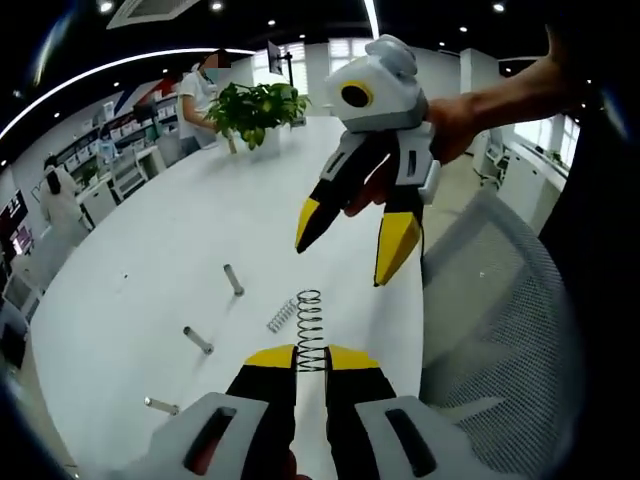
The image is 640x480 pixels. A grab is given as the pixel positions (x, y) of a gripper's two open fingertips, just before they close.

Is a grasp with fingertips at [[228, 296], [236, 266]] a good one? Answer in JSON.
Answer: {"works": true}

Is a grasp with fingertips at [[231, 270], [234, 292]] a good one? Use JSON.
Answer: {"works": true}

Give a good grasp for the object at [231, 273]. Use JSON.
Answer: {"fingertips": [[219, 285], [248, 275]]}

